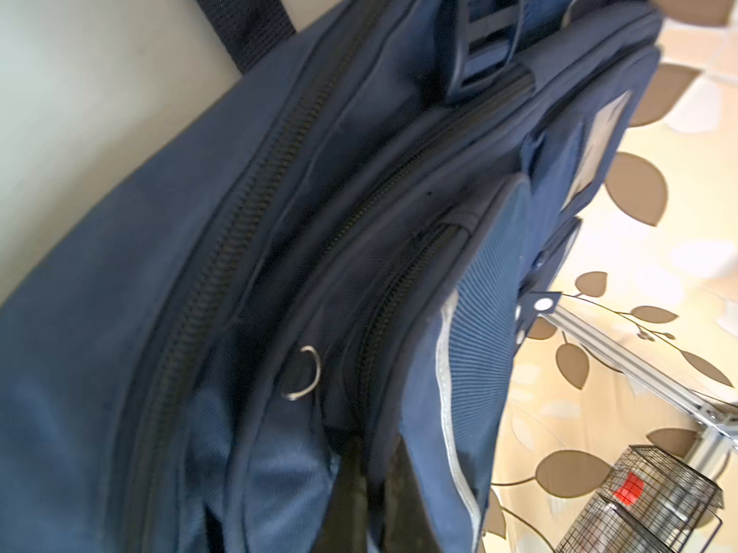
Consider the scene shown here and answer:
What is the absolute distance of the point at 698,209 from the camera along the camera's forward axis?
0.344 metres

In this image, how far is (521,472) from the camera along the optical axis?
67.2cm

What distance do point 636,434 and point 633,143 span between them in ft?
1.948

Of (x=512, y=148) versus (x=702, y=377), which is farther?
(x=702, y=377)

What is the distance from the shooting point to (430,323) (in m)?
0.086

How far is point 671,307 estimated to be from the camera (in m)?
0.479

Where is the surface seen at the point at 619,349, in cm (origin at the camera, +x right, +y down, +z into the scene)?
(55.9, 15.1, 67.1)

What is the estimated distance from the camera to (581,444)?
654 millimetres

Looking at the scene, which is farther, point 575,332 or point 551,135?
point 575,332

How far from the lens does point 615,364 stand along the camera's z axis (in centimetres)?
68.3

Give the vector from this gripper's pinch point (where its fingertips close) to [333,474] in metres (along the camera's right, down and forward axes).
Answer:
(-0.014, 0.011, 0.010)

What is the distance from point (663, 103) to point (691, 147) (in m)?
0.053

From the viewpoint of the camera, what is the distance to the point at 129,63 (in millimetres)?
85

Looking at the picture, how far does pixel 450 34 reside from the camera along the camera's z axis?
0.270ft

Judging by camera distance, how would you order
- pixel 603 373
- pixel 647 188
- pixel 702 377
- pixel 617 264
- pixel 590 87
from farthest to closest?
pixel 603 373, pixel 702 377, pixel 617 264, pixel 647 188, pixel 590 87

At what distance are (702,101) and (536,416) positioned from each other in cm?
63.0

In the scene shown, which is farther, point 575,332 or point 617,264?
point 575,332

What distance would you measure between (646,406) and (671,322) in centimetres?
24.6

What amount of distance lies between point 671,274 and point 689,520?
438 mm

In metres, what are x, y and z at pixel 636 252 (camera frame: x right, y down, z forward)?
(0.403, -0.034, 0.453)

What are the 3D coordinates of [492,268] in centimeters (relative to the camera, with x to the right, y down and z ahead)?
(4.2, -0.3, 10.5)

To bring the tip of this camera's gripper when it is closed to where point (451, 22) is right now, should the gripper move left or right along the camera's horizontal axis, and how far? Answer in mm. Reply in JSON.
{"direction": "right", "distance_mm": 20}

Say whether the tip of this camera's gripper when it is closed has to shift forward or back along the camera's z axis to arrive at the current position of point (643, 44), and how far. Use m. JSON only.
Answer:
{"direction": "forward", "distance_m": 0.046}

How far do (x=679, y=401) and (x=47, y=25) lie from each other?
93.0 cm

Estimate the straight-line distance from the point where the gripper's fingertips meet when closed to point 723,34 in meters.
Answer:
0.387

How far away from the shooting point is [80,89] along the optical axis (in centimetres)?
8.2

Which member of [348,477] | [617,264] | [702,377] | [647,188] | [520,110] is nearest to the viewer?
[348,477]
